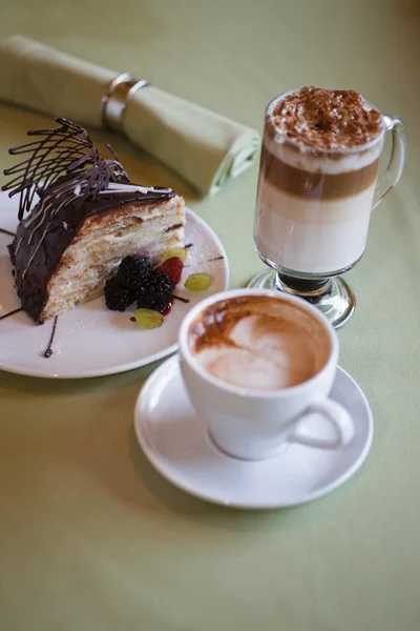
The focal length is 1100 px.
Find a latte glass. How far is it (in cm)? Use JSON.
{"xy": [318, 212], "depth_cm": 70.6}
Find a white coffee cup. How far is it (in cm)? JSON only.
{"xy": [263, 407], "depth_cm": 59.7}
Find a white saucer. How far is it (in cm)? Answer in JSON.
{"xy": [235, 475], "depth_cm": 63.0}
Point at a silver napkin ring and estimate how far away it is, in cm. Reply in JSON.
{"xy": [119, 100], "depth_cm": 91.6}
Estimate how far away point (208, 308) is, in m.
0.647
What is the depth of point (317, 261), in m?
0.733
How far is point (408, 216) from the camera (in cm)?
85.3
